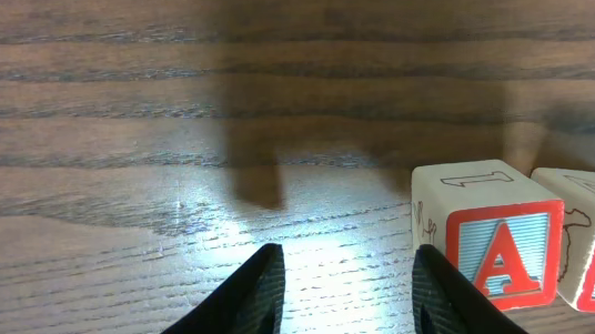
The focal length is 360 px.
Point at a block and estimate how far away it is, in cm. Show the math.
Position in the image: (487, 215)
Endpoints: (413, 234), (561, 234)
Span in pixels = 561 - 413 = 148 px
Actual span ~ 3.7 cm
Distance from the camera = focal length * actual span / span in pixels = 360 * 3.7 / 148 = 9.0 cm
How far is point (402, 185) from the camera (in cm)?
11.2
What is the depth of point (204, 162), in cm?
10.4
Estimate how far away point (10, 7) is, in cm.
8.9
